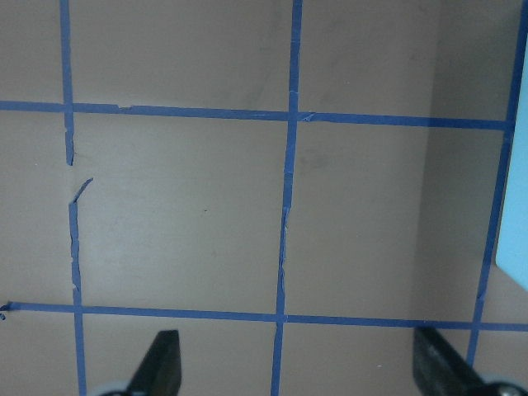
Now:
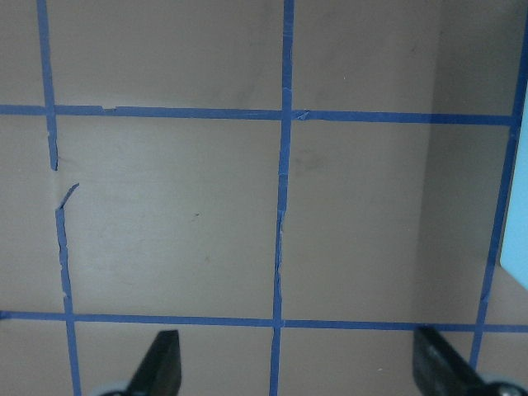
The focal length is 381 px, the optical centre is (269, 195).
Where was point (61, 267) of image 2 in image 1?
[72, 260]
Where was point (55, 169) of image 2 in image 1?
[71, 164]
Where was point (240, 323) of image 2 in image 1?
[244, 318]
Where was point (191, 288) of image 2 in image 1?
[198, 282]
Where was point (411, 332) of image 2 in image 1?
[411, 329]
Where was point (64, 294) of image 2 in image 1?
[74, 287]
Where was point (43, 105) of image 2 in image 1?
[61, 102]
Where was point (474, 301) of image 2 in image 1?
[471, 299]
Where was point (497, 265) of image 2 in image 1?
[493, 264]
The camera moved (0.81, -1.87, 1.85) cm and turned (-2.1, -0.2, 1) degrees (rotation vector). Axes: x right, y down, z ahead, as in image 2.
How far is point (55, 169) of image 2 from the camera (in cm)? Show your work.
Same point in image 1: (71, 164)
Lens distortion: small
Without the rotation = (71, 164) rotated by (2.1, 0.2, -1) degrees = (71, 153)
Disparity in x = 71 - 55 = 16 px
Pixels from centre = 71 - 269 = -198 px
Depth = (focal length * move right - pixels from centre * move ahead) / disparity = (381 * 0.81 - (-198) * 1.85) / 16 = (308.61 - (-366.3)) / 16 = 674.91 / 16 = 42.2 cm
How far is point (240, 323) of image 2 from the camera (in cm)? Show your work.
Same point in image 1: (244, 318)
Lens distortion: small
Without the rotation = (244, 318) rotated by (2.1, 0.2, -1) degrees = (248, 303)
Disparity in y = 303 - 323 = -20 px
Pixels from centre = 303 - 195 = 108 px
Depth = (focal length * move down - pixels from centre * move ahead) / disparity = (381 * (-1.87) - 108 * 1.85) / (-20) = (-712.47 - 199.8) / (-20) = -912.27 / (-20) = 45.6 cm
